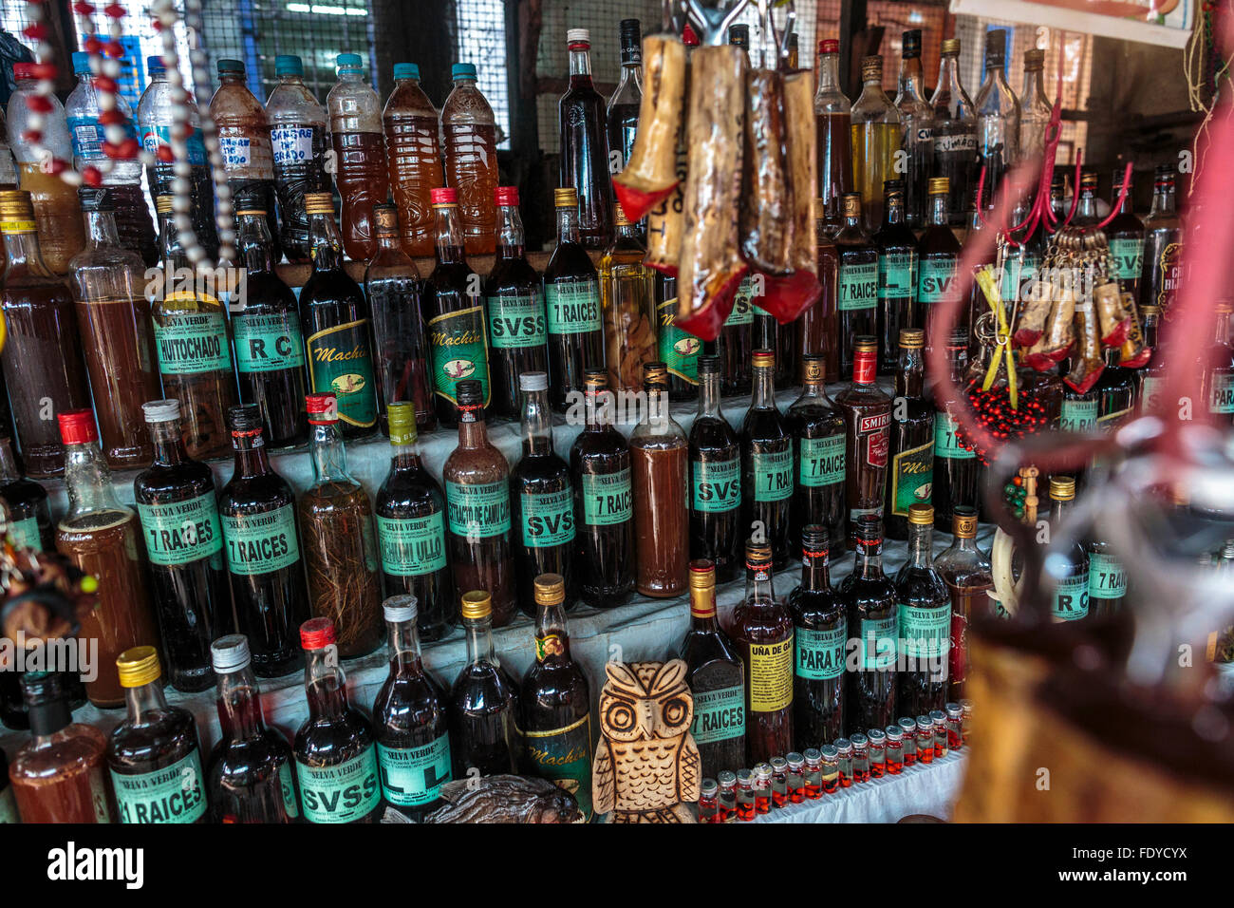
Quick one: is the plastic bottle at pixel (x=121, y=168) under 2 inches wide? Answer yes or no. no
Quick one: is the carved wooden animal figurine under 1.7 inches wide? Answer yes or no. no
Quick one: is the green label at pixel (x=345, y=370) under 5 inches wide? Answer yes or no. yes
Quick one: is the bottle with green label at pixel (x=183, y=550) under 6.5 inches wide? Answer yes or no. yes
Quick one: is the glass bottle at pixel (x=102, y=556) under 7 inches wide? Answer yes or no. yes
